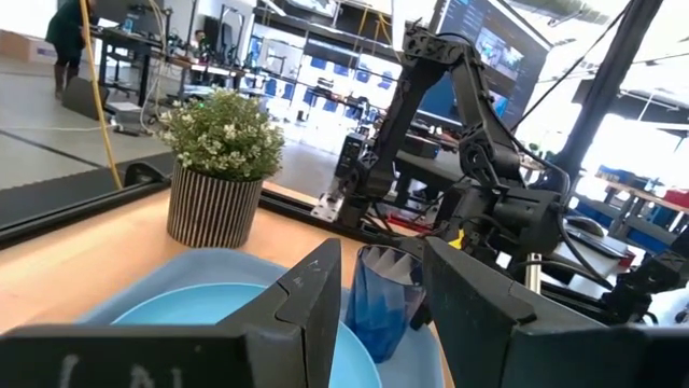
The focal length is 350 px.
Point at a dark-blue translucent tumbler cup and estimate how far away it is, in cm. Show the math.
Position in the image: (385, 295)
Endpoints: (350, 298), (415, 311)
Size in pixels = √((415 − 350)² + (311 − 298)²) = 66 px
Physical size ≈ 7.7 cm
Distance = focal length × physical size ÷ size in pixels = 350 × 7.7 ÷ 66 = 40.8 cm
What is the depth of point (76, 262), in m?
0.422
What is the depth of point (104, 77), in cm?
443.0
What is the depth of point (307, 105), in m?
5.525
